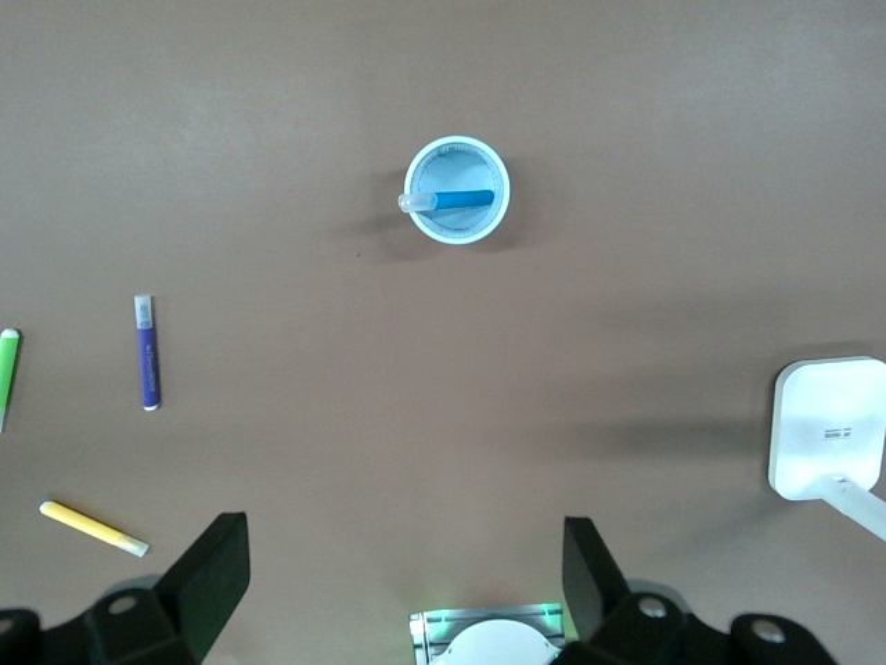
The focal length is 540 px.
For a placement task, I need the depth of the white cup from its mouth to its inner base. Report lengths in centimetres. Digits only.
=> 9
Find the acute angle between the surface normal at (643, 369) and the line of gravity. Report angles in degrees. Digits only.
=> 0
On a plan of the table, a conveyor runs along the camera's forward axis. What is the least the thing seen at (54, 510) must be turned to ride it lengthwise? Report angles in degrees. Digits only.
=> 67
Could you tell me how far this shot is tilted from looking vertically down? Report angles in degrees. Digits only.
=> 15
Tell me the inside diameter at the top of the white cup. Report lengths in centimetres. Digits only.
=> 8
